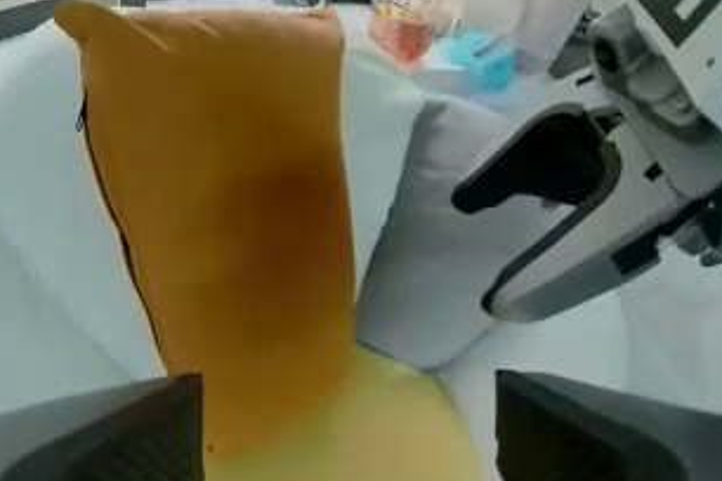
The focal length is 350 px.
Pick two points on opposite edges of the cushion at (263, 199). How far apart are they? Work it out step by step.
Physical span ≈ 15.9 cm
Edge pixels: (124, 235), (346, 178)
Span in the image = √((346 - 124)² + (235 - 178)²) = 229 px
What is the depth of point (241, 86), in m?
0.21
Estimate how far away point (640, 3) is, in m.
0.10
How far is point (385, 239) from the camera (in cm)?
41.6
